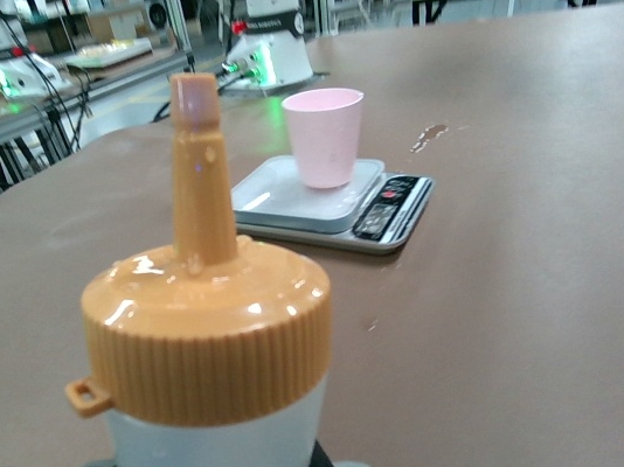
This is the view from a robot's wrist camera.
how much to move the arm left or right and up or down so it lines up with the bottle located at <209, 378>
For a straight-on approach to the bottle located at <209, 378>, shift the end effector 0 mm to the left and 51 mm up.
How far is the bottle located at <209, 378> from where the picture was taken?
From the viewpoint of this photo, the bottle located at <209, 378> is 80 mm away.
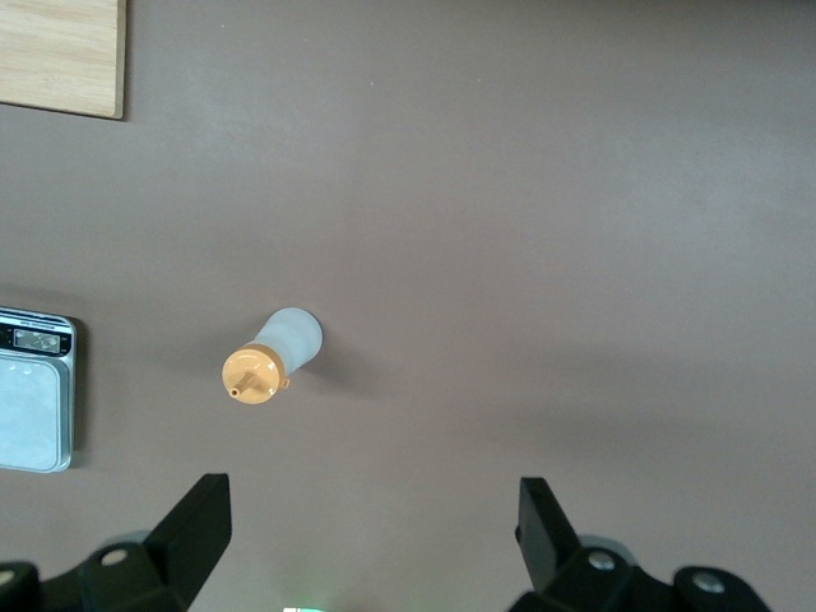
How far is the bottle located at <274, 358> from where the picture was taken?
From the viewpoint of this photo, the bottle located at <274, 358> is 450 mm away.
